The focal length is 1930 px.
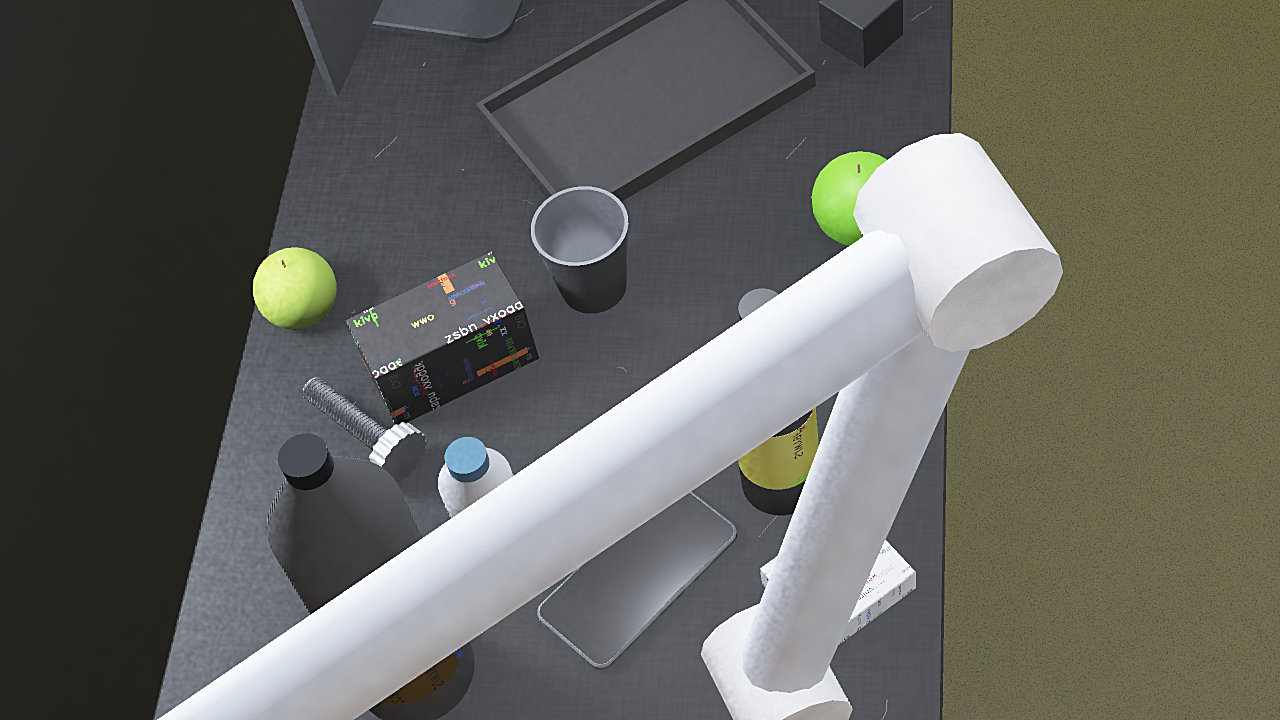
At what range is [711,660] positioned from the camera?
3.766ft

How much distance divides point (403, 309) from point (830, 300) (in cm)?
70.0

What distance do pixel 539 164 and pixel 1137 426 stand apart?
107.5 centimetres

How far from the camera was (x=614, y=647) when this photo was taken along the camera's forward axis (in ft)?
4.538

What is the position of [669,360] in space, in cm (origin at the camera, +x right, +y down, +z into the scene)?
(2.3, 0.0, 152.1)

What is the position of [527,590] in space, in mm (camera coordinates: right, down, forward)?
(-50, 103, 862)

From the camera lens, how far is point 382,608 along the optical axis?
0.859 m

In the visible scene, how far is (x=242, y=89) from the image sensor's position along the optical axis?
2.122 metres

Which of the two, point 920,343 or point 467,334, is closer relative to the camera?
point 920,343

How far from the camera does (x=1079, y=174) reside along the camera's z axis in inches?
103.65

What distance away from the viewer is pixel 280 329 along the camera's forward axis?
1.582 meters

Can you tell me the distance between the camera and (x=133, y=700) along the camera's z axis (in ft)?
6.110

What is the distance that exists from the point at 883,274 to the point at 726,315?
70.4 cm

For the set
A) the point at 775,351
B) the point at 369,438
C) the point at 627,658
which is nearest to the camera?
the point at 775,351

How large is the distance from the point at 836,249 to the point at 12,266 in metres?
0.681

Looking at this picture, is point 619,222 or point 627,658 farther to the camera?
point 619,222

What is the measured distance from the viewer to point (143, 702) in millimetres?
1886
